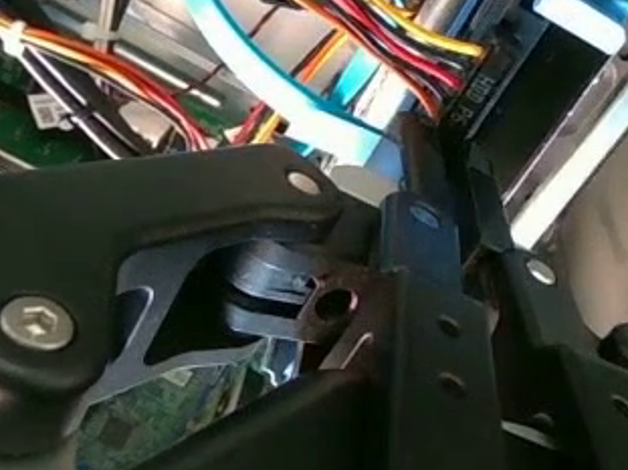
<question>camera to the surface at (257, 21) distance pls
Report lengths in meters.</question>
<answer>Somewhere near 0.312 m.</answer>
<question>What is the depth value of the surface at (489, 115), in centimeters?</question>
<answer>About 15.7 cm from the camera.</answer>
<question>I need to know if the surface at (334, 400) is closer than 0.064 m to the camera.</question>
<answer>No.</answer>
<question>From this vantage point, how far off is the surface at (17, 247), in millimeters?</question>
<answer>Roughly 83 mm from the viewpoint.</answer>
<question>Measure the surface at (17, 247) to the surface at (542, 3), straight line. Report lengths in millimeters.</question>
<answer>About 96 mm.</answer>
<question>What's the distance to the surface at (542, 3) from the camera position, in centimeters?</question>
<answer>13.4 cm, roughly.</answer>
